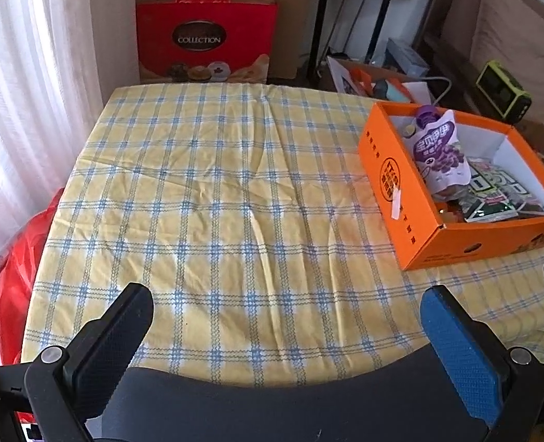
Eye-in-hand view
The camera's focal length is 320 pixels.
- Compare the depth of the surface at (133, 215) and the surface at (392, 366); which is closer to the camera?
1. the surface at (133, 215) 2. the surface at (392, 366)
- 2
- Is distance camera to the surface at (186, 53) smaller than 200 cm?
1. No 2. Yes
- 2
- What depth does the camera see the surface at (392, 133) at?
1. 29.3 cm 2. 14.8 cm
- 1
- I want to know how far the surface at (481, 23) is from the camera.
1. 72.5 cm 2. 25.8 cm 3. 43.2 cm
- 1
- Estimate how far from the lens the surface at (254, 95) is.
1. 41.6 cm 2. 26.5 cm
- 1
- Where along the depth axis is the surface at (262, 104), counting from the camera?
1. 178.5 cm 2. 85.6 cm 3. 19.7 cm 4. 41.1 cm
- 4
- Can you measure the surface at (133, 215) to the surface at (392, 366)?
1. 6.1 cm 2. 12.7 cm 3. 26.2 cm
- 3
